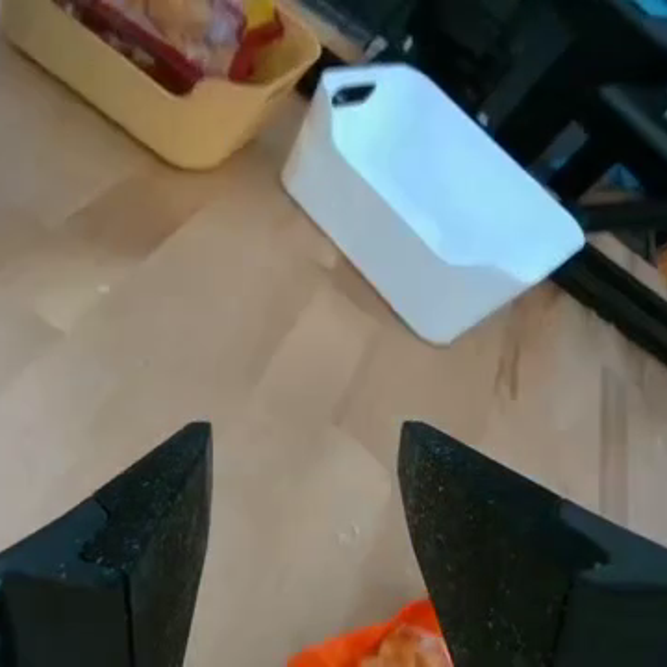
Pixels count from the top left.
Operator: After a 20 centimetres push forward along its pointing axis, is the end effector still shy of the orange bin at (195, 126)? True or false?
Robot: true
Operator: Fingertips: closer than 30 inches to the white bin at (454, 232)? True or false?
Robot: true
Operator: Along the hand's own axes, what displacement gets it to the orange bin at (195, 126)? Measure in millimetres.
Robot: You'd move 46 millimetres to the left, 53 millimetres up and 319 millimetres forward.
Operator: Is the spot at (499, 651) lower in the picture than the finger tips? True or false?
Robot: True.
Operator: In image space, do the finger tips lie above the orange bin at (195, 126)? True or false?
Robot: False.
